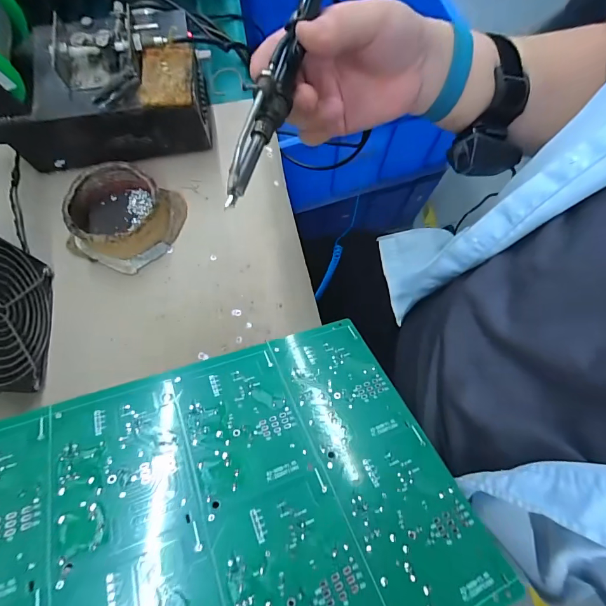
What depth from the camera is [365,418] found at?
169 millimetres

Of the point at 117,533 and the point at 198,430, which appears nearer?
the point at 117,533

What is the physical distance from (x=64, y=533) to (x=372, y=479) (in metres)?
0.116

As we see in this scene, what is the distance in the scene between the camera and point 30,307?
308mm

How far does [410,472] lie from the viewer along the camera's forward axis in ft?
0.505

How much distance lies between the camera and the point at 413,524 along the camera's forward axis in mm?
141

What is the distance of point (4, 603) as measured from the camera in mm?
114

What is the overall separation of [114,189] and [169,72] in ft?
0.398

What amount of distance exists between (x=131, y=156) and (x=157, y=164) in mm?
27

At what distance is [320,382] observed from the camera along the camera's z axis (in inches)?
7.06

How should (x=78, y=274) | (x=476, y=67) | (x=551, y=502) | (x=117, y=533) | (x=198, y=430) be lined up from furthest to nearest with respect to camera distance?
(x=78, y=274), (x=476, y=67), (x=551, y=502), (x=198, y=430), (x=117, y=533)

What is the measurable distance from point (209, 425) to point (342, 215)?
92.0cm

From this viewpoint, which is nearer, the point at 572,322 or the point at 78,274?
the point at 572,322

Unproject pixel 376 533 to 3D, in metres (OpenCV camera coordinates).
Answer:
(0.028, 0.088, 0.138)

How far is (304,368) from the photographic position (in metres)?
0.184

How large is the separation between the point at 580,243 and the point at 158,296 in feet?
1.080

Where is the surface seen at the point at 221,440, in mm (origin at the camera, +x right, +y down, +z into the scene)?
(-35, 59, 155)

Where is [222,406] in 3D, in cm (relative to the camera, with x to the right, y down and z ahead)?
(-3.7, 4.7, 16.5)

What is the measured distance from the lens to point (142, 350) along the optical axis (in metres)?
0.328

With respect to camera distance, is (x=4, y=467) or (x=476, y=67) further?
(x=476, y=67)

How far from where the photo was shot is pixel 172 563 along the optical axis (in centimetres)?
12.5

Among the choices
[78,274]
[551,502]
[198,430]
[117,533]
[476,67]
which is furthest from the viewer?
[78,274]

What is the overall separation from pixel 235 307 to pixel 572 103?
352 mm
